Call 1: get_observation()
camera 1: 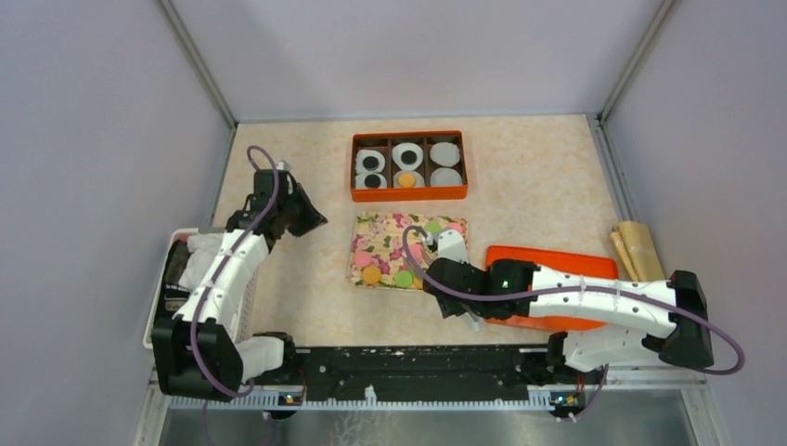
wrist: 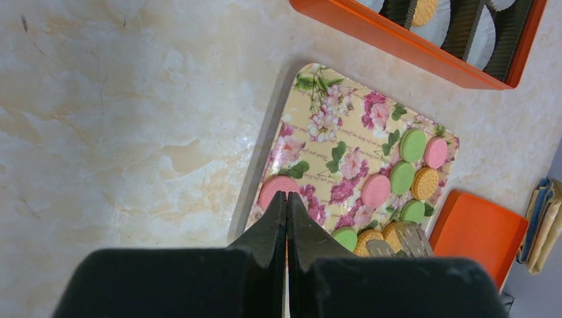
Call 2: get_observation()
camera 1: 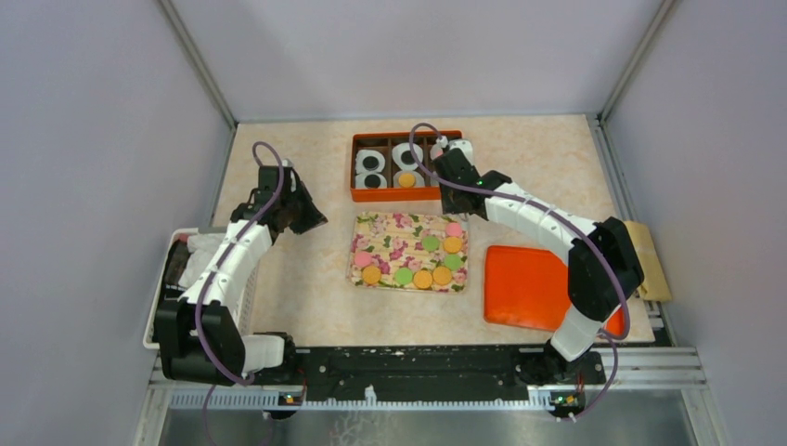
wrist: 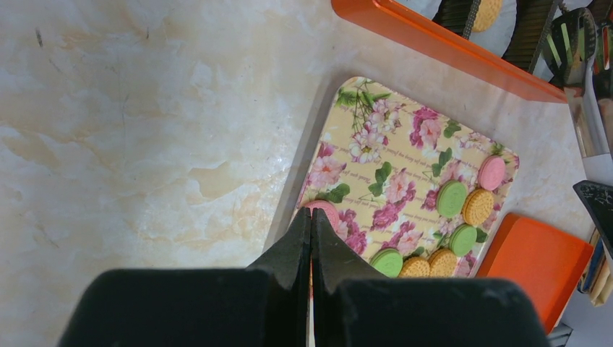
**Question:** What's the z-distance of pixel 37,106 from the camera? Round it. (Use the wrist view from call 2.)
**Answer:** 18 cm.

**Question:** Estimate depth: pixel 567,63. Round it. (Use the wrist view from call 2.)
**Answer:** 31 cm.

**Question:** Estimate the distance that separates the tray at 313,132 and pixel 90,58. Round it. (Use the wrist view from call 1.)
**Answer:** 20 cm.

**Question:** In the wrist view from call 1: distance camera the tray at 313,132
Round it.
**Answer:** 30 cm.

